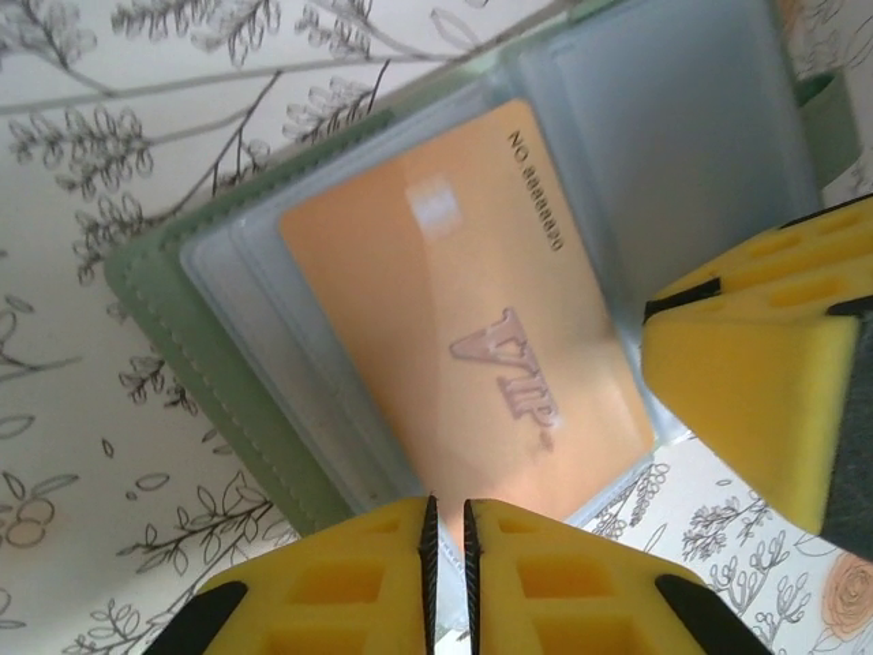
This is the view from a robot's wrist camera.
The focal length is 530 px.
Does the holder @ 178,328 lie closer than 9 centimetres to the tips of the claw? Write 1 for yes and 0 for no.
1

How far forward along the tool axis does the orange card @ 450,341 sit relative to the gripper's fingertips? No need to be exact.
About 2 centimetres.

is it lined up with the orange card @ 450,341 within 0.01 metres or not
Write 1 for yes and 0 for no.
0

